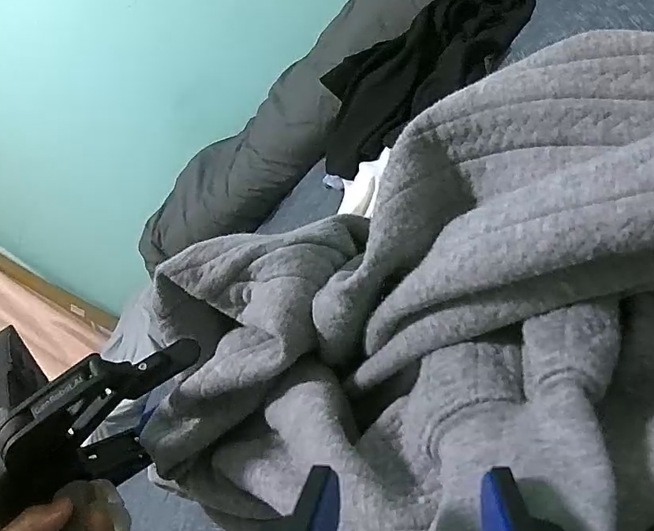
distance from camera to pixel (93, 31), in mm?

approx. 1221 mm

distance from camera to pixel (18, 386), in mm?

approx. 245 mm

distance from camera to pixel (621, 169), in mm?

approx. 114 mm

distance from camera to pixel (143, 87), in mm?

approx. 1323 mm

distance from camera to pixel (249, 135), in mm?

approx. 1082 mm

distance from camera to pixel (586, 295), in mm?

approx. 134 mm

